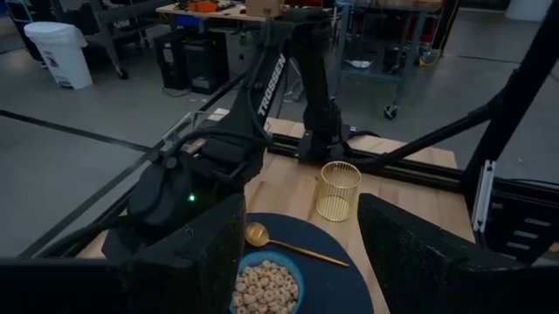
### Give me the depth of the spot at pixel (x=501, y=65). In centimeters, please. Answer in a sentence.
The spot at pixel (x=501, y=65) appears at a camera distance of 383.7 centimeters.

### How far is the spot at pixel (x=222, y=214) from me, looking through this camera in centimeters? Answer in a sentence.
From where the picture was taken, the spot at pixel (x=222, y=214) is about 8.5 centimeters away.

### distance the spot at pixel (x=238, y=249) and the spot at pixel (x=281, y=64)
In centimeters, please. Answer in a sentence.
Going straight from the spot at pixel (x=238, y=249) to the spot at pixel (x=281, y=64) covers 33.6 centimeters.

